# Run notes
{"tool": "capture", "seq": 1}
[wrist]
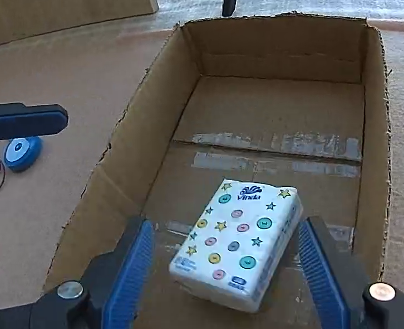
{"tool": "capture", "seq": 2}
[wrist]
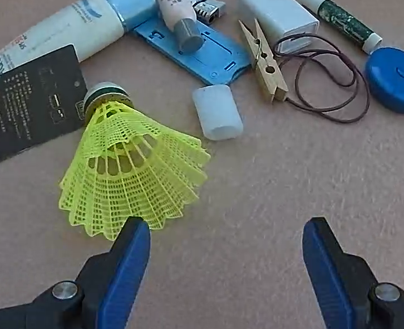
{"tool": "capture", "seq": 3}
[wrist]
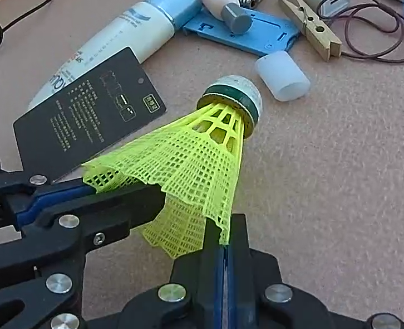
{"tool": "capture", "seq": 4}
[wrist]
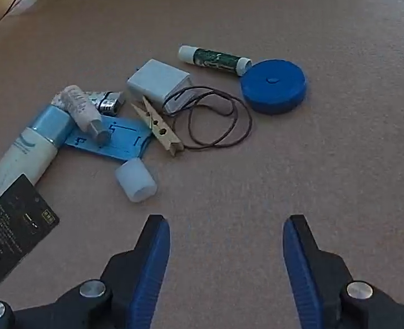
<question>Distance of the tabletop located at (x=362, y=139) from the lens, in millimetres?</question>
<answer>217</answer>
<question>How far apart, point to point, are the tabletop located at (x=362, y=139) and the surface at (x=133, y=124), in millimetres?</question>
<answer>177</answer>
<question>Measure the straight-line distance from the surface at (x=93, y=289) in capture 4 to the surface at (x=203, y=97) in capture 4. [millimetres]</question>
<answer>205</answer>
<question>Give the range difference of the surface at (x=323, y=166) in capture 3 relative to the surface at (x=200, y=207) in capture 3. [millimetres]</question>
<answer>45</answer>
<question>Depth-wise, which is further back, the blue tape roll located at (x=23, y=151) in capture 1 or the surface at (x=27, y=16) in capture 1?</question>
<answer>surface at (x=27, y=16) in capture 1</answer>
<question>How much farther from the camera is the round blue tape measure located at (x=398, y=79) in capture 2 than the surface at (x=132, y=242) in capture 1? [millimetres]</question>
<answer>82</answer>
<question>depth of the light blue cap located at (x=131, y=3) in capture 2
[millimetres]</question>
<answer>203</answer>
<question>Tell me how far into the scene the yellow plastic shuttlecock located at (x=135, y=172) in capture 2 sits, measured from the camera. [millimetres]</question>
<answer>169</answer>
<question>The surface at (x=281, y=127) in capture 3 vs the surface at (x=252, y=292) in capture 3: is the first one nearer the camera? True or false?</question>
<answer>False.</answer>
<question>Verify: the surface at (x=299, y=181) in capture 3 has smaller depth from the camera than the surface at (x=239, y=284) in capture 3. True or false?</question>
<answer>False.</answer>
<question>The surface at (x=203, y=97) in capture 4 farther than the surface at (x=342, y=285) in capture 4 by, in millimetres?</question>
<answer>190</answer>
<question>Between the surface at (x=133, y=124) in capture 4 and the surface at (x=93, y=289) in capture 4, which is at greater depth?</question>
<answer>surface at (x=133, y=124) in capture 4</answer>
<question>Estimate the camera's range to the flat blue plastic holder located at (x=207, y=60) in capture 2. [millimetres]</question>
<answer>204</answer>
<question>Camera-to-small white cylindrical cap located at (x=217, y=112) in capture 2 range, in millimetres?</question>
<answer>179</answer>
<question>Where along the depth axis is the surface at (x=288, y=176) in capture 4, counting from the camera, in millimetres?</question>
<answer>218</answer>
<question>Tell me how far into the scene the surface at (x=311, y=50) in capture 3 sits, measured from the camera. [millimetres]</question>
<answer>197</answer>
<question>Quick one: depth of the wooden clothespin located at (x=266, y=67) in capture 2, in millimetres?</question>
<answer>191</answer>
